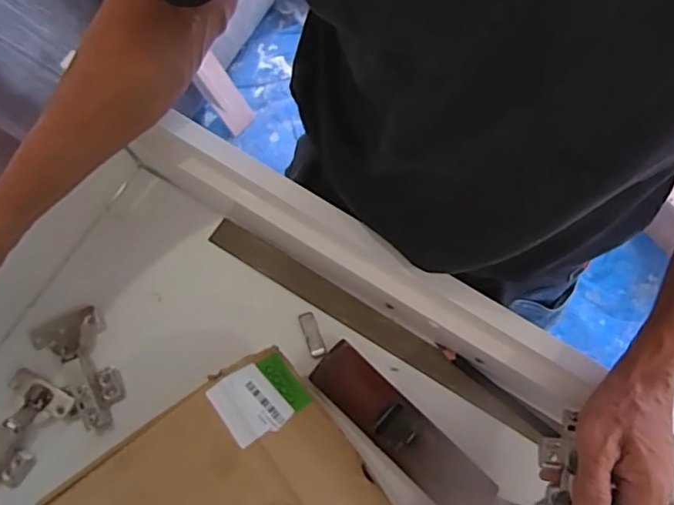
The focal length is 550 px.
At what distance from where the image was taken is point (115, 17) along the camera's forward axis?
41.3 cm

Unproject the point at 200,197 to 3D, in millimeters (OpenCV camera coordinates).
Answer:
(-140, -57, 586)

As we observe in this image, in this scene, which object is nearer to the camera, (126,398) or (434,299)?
(434,299)

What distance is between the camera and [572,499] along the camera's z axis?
35.5cm

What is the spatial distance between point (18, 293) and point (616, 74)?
21.72 inches

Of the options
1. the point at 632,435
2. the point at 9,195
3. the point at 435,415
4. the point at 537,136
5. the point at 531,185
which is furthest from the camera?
the point at 435,415

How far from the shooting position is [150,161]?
1.949 ft

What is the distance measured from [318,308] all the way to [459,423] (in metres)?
0.175

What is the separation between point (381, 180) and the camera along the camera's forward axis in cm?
38.4

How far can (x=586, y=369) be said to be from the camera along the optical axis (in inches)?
15.99

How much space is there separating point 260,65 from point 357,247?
3.978 feet

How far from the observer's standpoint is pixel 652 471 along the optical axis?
343 mm

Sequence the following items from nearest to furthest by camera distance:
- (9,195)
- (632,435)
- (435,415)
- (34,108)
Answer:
(632,435) < (9,195) < (435,415) < (34,108)

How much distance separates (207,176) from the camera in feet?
1.637

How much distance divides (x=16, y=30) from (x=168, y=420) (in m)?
0.955

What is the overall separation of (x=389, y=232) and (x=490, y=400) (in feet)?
0.724

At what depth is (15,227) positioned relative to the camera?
1.480 ft

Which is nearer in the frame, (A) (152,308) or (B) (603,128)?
(B) (603,128)

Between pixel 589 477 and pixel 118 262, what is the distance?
461 mm

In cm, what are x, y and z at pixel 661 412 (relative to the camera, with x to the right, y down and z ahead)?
(21.7, 10.7, 35.5)

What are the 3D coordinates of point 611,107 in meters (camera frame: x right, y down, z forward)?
(0.113, -0.060, 0.220)

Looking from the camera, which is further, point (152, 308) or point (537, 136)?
point (152, 308)

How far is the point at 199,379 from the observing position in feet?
1.787
